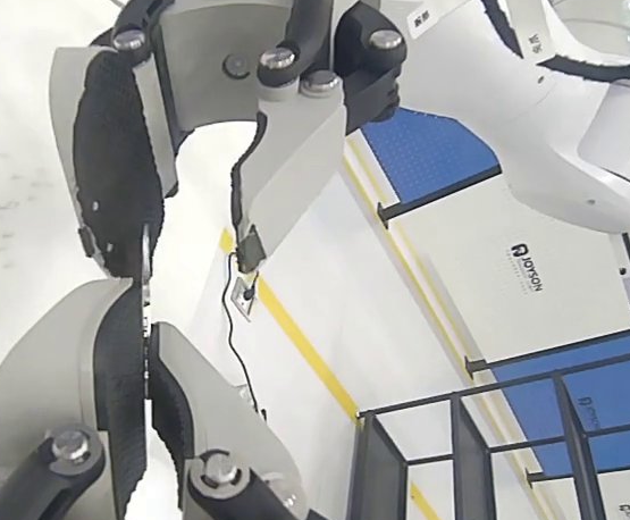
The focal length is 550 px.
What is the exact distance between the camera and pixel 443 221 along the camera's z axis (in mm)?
4012

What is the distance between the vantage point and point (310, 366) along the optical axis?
2.273m

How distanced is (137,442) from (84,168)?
6.4 centimetres

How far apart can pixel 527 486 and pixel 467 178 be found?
11.787 feet

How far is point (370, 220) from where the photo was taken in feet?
12.409

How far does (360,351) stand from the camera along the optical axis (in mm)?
2832

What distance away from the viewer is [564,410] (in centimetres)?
215.3

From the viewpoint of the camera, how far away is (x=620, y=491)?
569.4 centimetres

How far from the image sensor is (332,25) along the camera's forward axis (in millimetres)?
162

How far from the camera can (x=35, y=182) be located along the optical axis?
0.313 meters

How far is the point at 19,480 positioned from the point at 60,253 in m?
0.269

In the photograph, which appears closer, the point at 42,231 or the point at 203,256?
the point at 42,231

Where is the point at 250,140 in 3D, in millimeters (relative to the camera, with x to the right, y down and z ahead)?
(-77, -143, 675)

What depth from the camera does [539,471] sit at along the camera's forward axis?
19.234 feet

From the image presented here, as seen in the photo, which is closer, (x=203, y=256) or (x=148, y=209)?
(x=148, y=209)

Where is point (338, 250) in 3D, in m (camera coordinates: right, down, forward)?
(0.120, -0.048, 3.066)

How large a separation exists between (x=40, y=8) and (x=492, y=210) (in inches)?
149.02

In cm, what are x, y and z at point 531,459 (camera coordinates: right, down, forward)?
(206.8, 192.4, 566.1)

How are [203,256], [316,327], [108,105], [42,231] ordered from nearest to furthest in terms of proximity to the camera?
[108,105] → [42,231] → [203,256] → [316,327]

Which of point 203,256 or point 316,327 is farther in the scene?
point 316,327

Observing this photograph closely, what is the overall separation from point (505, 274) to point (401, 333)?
1.074 metres

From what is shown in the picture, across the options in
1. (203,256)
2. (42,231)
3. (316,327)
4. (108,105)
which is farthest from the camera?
(316,327)

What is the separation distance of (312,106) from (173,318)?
298mm
